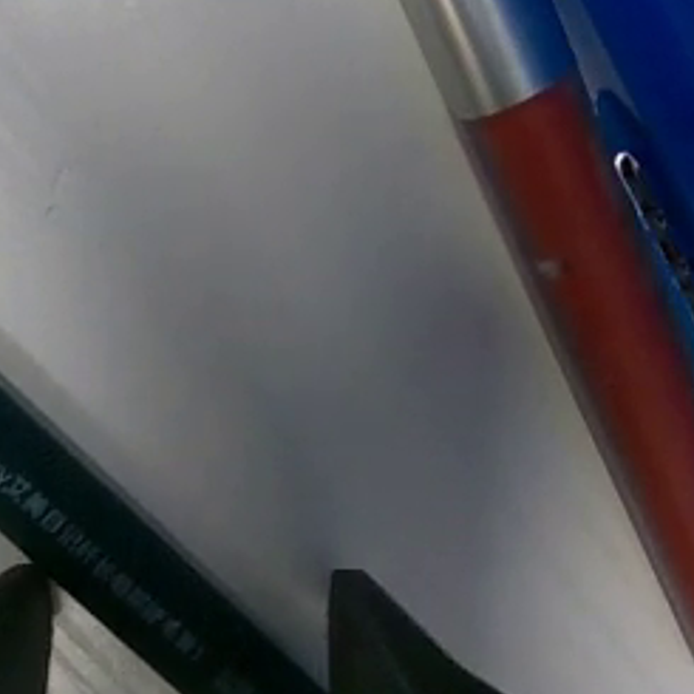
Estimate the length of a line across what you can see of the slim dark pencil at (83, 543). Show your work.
Actual span ≈ 1.3 cm
Endpoints: (54, 576), (125, 499)
Span in pixels = √((125 − 54)² + (576 − 499)²) = 105 px
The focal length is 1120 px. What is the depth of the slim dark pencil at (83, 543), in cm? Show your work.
Depth = focal length × actual span ÷ span in pixels = 1120 × 1.3 ÷ 105 = 13.9 cm
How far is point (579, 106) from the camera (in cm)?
12.1
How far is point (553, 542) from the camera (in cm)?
15.1
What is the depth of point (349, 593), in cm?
12.8
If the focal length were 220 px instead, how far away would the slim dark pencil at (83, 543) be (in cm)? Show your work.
Depth = focal length × actual span ÷ span in pixels = 220 × 1.3 ÷ 105 = 2.7 cm
